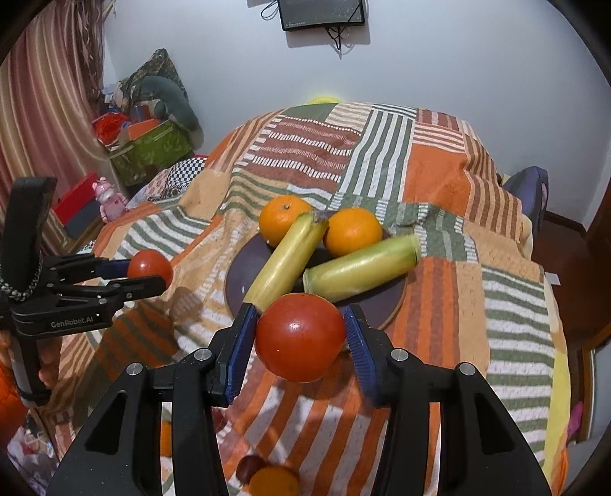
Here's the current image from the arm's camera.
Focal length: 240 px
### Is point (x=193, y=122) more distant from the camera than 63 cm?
Yes.

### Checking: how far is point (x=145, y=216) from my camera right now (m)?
It's roughly 0.36 m from the lens.

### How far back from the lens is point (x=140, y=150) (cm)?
Maybe 106 cm.

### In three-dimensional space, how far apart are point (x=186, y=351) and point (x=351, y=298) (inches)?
About 7 in apart.

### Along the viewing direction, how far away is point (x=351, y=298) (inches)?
Estimated at 9 in.

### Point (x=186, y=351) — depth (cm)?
That's 19 cm.

